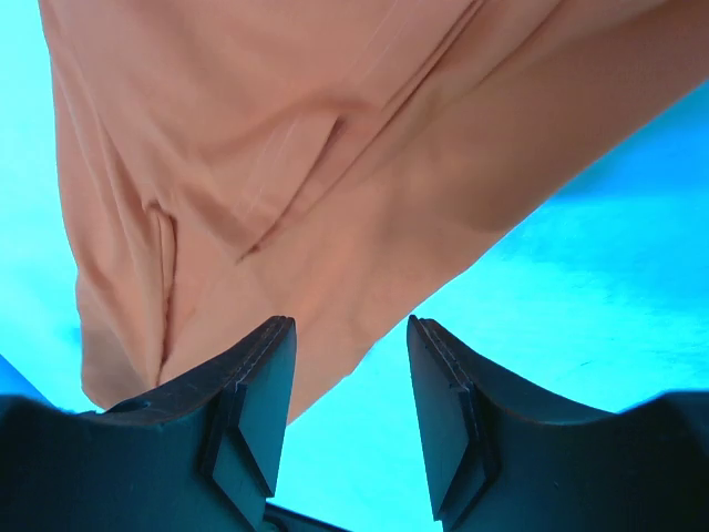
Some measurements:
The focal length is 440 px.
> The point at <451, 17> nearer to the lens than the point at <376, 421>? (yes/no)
yes
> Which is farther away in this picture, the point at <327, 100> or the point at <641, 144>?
the point at <327, 100>
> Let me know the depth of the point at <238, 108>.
~19 cm
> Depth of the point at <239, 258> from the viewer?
~25 cm
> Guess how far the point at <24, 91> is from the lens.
~24 cm
